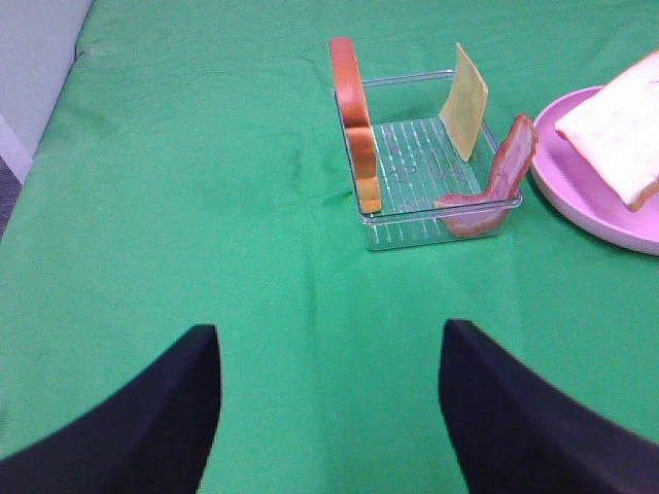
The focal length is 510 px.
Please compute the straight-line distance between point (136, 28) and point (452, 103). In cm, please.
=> 47.8 cm
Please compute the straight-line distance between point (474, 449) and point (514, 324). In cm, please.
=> 31.5 cm
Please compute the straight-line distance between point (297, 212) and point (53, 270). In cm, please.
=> 22.2 cm
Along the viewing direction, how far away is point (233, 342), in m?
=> 0.396 m
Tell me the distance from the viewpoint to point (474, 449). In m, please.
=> 0.099 m
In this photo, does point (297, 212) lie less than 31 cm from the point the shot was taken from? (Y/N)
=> N
